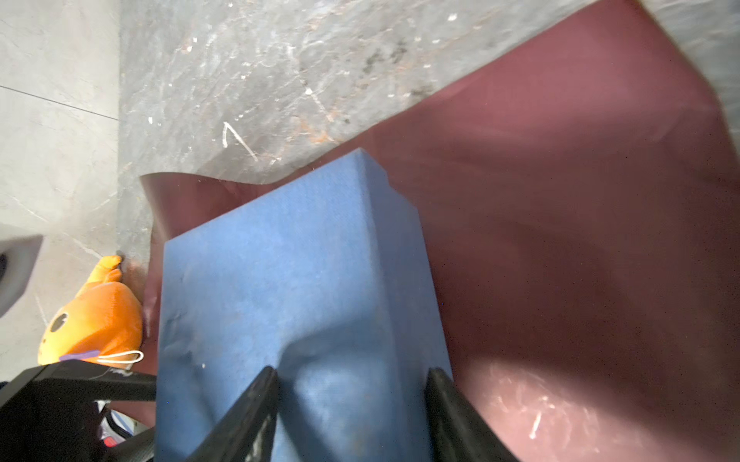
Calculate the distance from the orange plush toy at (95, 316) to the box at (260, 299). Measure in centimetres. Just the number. 35.4
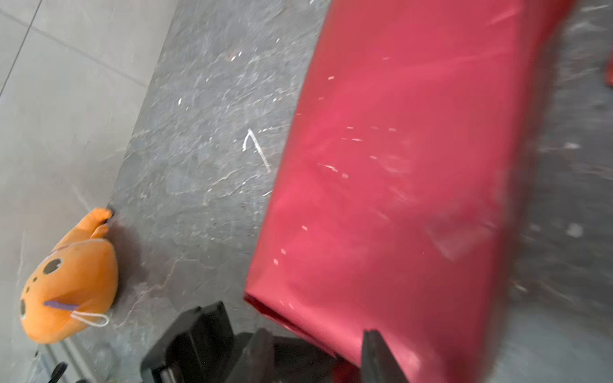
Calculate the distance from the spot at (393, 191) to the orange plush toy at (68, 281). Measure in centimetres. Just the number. 43.4
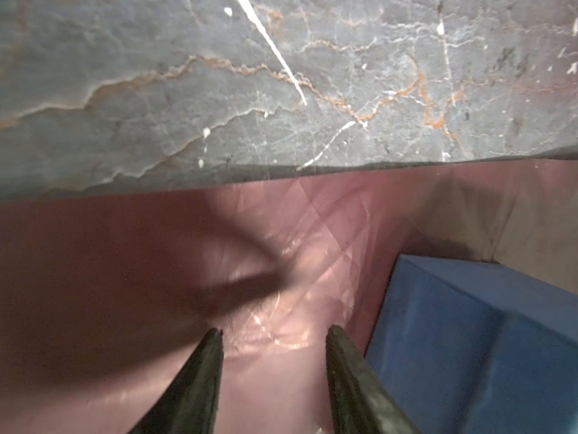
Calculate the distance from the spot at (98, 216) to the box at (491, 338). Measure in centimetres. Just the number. 14.4
